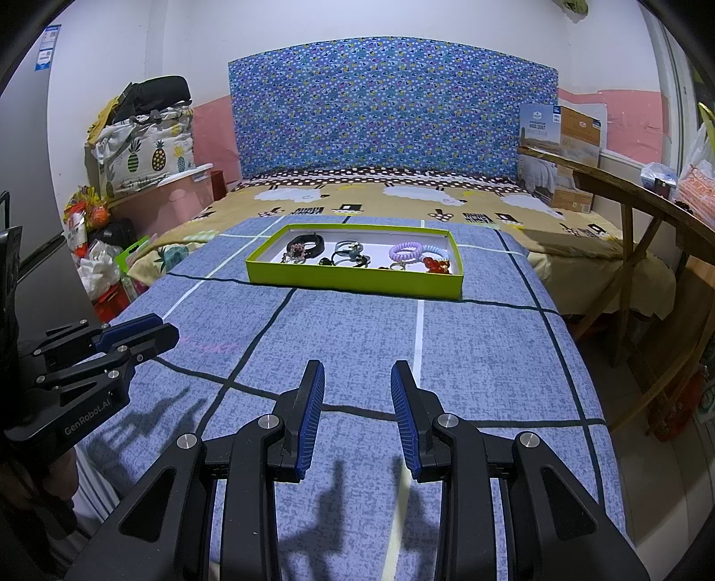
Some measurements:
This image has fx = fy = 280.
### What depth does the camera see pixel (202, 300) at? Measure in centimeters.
about 32.9 cm

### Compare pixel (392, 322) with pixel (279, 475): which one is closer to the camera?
pixel (279, 475)

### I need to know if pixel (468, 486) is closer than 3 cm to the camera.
no

